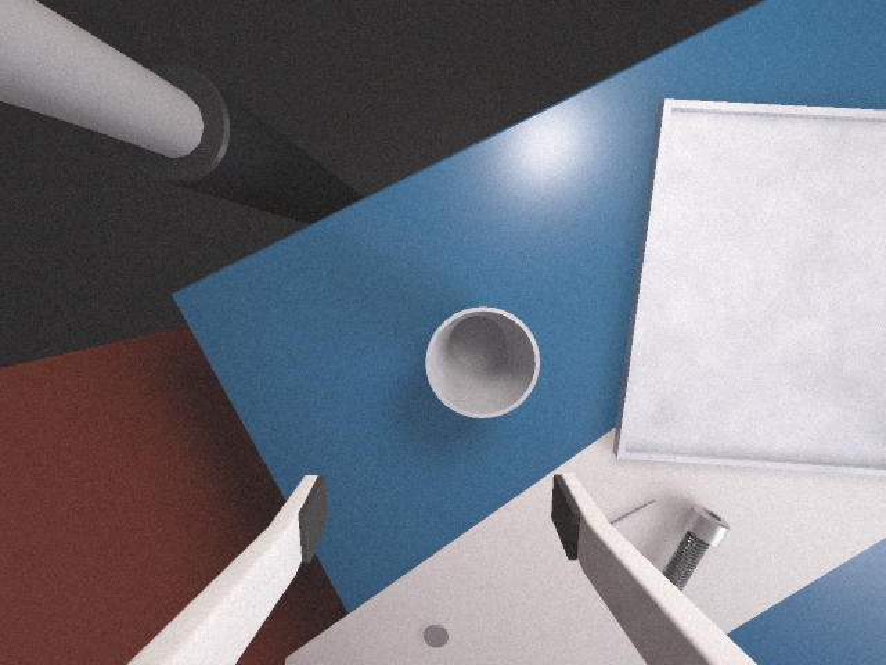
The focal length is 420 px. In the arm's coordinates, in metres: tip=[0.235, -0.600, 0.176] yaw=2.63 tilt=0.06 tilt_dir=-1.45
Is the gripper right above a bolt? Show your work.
Bolt: at (695, 543)
Where the gripper would land: (449, 350)
Gap right in the picture ≈ 0.217 m
Gap up in the picture ≈ -0.167 m
Picture right, in the arm's axes = (cos(yaw), sin(yaw)) = (cos(2.63), sin(2.63)) = (-0.872, 0.490)
Picture up, in the arm's axes = (-sin(yaw), cos(yaw)) = (-0.490, -0.872)
Move = gap right × picture right + gap up × picture up = 0.217 × (-0.872, 0.490) + (-0.167) × (-0.490, -0.872) = (-0.107, 0.252) m
Goal = tip + move = (0.235, -0.600) + (-0.107, 0.252) = (0.128, -0.348) m
Distance to move = √((-0.107)² + 0.252²) = 0.274 m
Lined up (within 0.02 m)? 0.274 ≥ 0.02, so no
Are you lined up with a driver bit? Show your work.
Driver bit: at (633, 513)
Where the gripper would land: (449, 350)
Gap right in the picture ≈ 0.169 m
Gap up in the picture ≈ -0.150 m
Picture right, in the arm's axes = (cos(yaw), sin(yaw)) = (cos(2.63), sin(2.63)) = (-0.872, 0.490)
Picture up, in the arm's axes = (-sin(yaw), cos(yaw)) = (-0.490, -0.872)
Move = gap right × picture right + gap up × picture up = 0.169 × (-0.872, 0.490) + (-0.150) × (-0.490, -0.872) = (-0.074, 0.214) m
Goal = tip + move = (0.235, -0.600) + (-0.074, 0.214) = (0.161, -0.386) m
Distance to move = √((-0.074)² + 0.214²) = 0.226 m
Lined up (within 0.02 m)? 0.226 ≥ 0.02, so no
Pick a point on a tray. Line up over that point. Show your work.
Tray: at (760, 291)
Where the gripper would land: (449, 350)
Gap right in the picture ≈ 0.260 m
Gap up in the picture ≈ 0.052 m
Picture right, in the arm's axes = (cos(yaw), sin(yaw)) = (cos(2.63), sin(2.63)) = (-0.872, 0.490)
Picture up, in the arm's axes = (-sin(yaw), cos(yaw)) = (-0.490, -0.872)
Move = gap right × picture right + gap up × picture up = 0.260 × (-0.872, 0.490) + 0.052 × (-0.490, -0.872) = (-0.252, 0.082) m
Goal = tip + move = (0.235, -0.600) + (-0.252, 0.082) = (-0.017, -0.518) m
Distance to move = √((-0.252)² + 0.082²) = 0.265 m
Lined up already (within 0.02 m)? 0.265 ≥ 0.02, so no
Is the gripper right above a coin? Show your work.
Coin: at (436, 636)
Where the gripper would land: (449, 350)
Gap right in the picture ≈ -0.011 m
Gap up in the picture ≈ -0.286 m
Picture right, in the arm's axes = (cos(yaw), sin(yaw)) = (cos(2.63), sin(2.63)) = (-0.872, 0.490)
Picture up, in the arm's axes = (-sin(yaw), cos(yaw)) = (-0.490, -0.872)
Move = gap right × picture right + gap up × picture up = -0.011 × (-0.872, 0.490) + (-0.286) × (-0.490, -0.872) = (0.150, 0.244) m
Goal = tip + move = (0.235, -0.600) + (0.150, 0.244) = (0.385, -0.356) m
Distance to move = √(0.150² + 0.244²) = 0.286 m
Lined up (within 0.02 m)? 0.286 ≥ 0.02, so no
